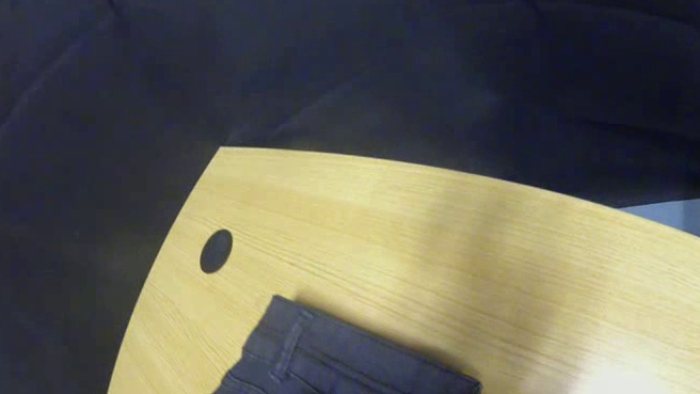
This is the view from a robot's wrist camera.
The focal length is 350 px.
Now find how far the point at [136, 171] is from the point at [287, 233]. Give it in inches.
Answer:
8.0 inches.
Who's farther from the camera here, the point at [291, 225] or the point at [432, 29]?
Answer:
The point at [432, 29].
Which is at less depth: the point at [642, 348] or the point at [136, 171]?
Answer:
The point at [642, 348].
